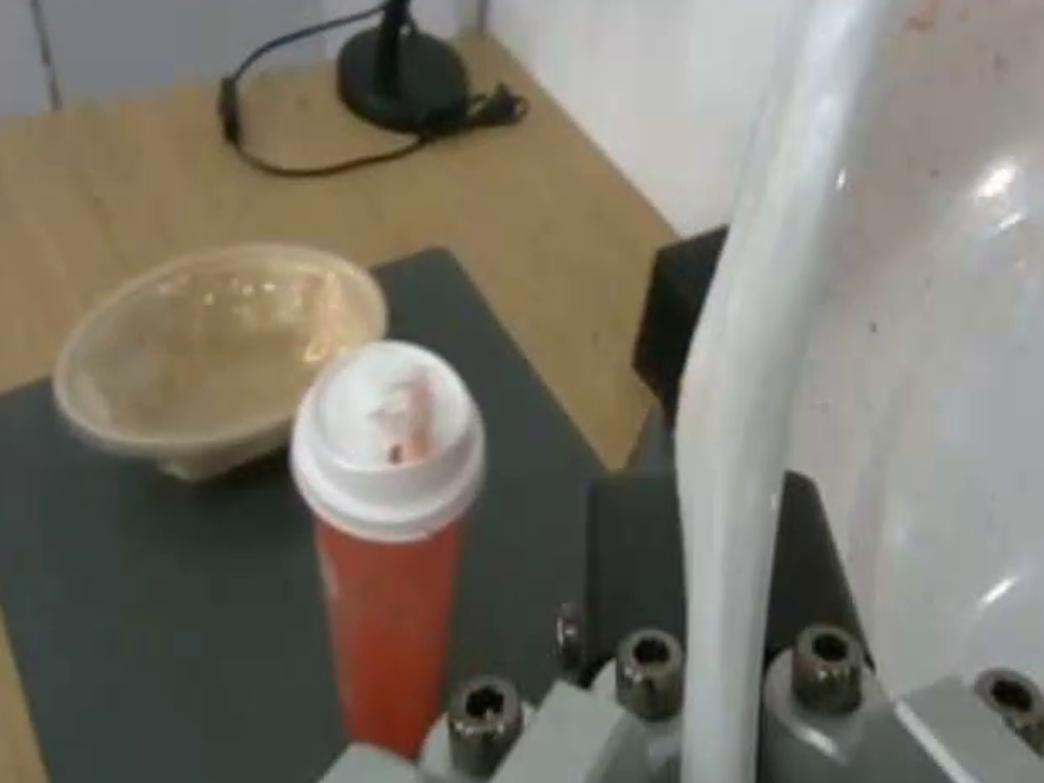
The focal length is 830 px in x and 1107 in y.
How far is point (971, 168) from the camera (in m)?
0.170
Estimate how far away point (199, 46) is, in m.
1.264
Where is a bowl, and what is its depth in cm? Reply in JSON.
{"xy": [187, 372], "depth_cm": 59.4}
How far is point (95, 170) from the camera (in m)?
0.708
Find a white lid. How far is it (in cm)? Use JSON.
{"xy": [390, 426], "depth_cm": 36.0}
